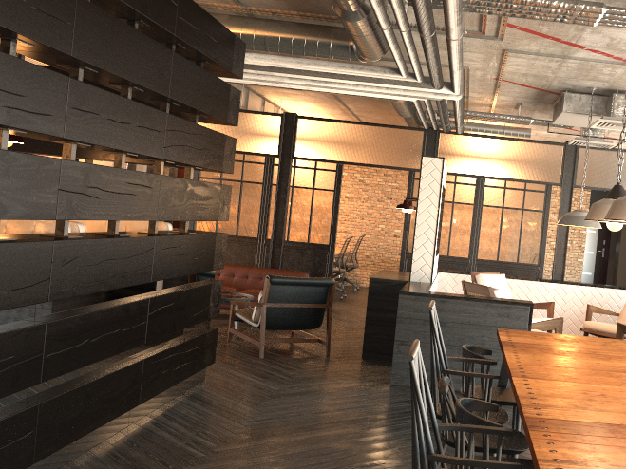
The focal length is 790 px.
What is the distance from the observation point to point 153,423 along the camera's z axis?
5.43m

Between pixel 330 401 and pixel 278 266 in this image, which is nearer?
pixel 330 401

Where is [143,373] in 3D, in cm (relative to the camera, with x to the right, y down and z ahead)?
(-101, 87, 536)

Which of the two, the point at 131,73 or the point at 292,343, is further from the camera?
the point at 292,343

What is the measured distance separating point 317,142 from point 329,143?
16cm

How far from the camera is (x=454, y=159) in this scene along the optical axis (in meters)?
10.9

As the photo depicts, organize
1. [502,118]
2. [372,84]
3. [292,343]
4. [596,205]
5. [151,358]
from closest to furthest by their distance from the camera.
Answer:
1. [596,205]
2. [151,358]
3. [372,84]
4. [292,343]
5. [502,118]

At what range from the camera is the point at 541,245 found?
11690 millimetres

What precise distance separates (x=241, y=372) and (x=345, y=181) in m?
9.23

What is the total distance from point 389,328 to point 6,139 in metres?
4.90

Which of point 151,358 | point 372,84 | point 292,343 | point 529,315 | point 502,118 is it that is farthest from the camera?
point 502,118

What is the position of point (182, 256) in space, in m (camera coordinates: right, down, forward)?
(-0.85, 0.15, 5.82)

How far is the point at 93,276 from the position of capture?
455 cm

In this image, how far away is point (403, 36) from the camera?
552 centimetres

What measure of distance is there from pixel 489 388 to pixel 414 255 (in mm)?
4141

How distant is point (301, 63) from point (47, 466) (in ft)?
13.5

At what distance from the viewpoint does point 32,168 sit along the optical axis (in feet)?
12.7

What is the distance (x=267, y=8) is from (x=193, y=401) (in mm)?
3243

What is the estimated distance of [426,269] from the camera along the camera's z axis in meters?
8.01

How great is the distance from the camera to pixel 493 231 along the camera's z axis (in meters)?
11.9

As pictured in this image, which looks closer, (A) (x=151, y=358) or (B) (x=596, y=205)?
(B) (x=596, y=205)

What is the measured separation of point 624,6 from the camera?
521 cm

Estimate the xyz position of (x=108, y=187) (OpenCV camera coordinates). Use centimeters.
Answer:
(-104, -25, 461)
